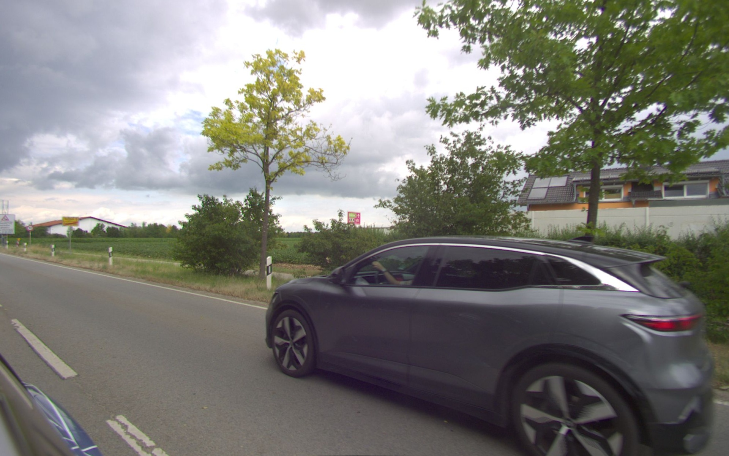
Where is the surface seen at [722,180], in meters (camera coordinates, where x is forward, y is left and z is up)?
(20.61, -19.78, 2.46)

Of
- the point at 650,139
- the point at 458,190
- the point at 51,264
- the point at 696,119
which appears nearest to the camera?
the point at 650,139

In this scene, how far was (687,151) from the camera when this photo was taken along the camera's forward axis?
5.31m

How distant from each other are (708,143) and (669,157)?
1.76ft

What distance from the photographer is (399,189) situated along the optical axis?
8.53 m

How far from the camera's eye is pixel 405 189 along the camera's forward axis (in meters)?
8.70

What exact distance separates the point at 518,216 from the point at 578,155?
2840 millimetres

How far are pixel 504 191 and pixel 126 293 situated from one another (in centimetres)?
1037

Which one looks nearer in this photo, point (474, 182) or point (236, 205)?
point (474, 182)

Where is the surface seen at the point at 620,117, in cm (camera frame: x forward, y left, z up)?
(595, -411, 166)

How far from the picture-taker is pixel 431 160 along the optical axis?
8196 millimetres

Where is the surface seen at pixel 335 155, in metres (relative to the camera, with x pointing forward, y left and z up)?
(11.93, 0.75, 2.17)

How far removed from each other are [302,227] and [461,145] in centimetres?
458

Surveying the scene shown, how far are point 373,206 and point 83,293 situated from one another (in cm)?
842

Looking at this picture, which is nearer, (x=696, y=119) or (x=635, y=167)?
(x=696, y=119)

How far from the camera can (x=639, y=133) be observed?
5.76 meters

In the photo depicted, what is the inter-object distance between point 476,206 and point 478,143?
8.76 feet

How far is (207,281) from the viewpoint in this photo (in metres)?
12.4

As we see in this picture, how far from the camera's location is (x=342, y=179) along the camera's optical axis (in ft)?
38.6

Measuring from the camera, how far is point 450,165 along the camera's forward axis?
27.1ft

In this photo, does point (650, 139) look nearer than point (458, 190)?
Yes

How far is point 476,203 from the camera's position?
7256 millimetres

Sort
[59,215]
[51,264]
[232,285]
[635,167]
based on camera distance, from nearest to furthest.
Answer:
[635,167]
[232,285]
[51,264]
[59,215]
